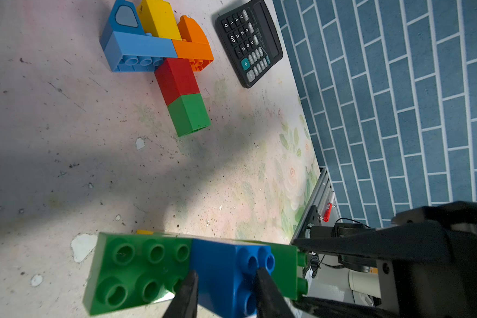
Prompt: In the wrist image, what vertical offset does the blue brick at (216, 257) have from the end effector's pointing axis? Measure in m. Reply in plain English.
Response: About 0.005 m up.

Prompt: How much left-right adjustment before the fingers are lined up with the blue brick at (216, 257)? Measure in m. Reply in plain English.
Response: For the blue brick at (216, 257): 0.005 m to the left.

